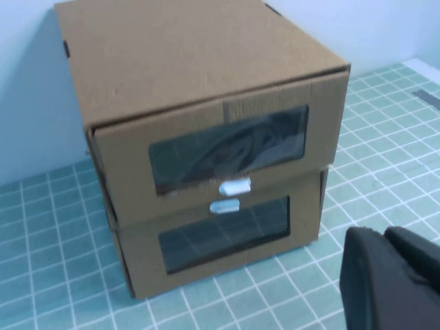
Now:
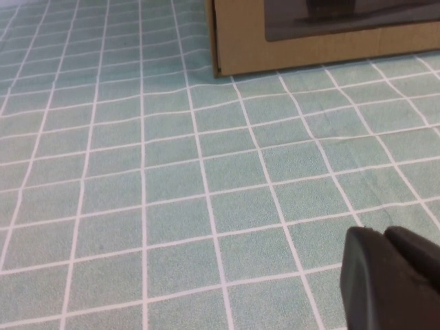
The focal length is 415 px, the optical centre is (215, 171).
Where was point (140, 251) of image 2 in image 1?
out of view
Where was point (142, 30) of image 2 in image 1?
[62, 238]
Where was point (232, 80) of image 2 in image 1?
[146, 298]
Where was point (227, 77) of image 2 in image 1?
[142, 298]
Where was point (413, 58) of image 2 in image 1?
[273, 258]
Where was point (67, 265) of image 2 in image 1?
out of view
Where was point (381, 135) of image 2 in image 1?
out of view
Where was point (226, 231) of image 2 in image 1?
out of view
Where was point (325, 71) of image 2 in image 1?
[213, 279]
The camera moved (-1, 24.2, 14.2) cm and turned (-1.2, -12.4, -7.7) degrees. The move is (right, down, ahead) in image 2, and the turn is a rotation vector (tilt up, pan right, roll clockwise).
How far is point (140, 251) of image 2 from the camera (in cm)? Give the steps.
In image 1: out of view, so can't triangulate
Depth ≈ 26.9 cm
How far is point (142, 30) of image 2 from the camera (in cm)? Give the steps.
In image 1: (62, 238)
Lens distortion: small
With the camera's turn undone = (62, 238) rotated by (1.2, 12.4, 7.7) degrees = (151, 212)
Shift in y = 212 − 30 = 182 px
Pixels from centre = 212 − 171 = 41 px
Depth = (focal length × move down − pixels from centre × move ahead) / shift = (415 × 24.2 − 41 × 14.2) / 182 = (10043 − 582.2) / 182 = 9460.8 / 182 = 52.0 cm
